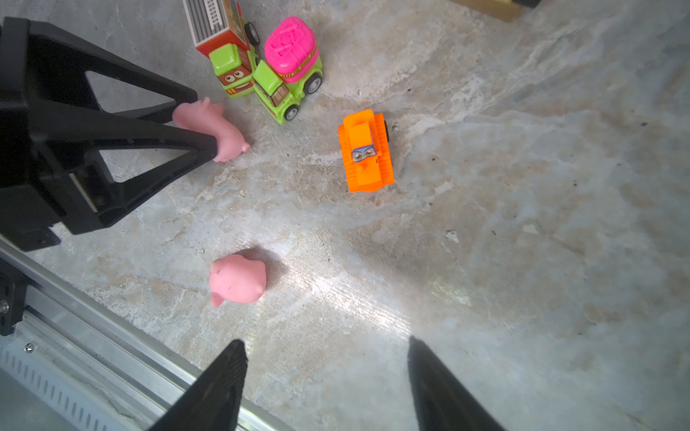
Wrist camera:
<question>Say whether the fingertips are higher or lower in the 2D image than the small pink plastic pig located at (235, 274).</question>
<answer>Lower</answer>
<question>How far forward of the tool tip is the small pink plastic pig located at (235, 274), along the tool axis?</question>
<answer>7 cm</answer>
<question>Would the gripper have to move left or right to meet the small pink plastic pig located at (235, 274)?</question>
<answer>Left</answer>
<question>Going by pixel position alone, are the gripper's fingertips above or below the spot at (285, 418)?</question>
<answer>Above</answer>
